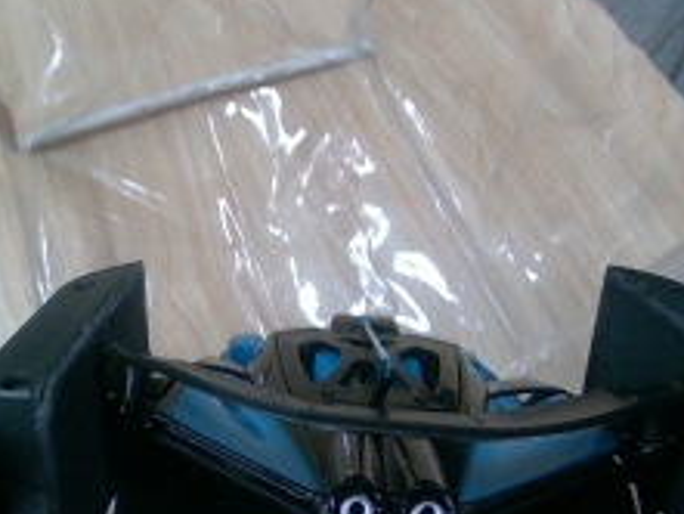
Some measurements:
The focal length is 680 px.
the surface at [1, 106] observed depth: 349 mm.
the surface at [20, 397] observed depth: 66 mm.
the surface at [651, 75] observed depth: 391 mm.
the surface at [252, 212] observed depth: 327 mm.
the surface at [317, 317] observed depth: 302 mm.
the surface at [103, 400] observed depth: 82 mm.
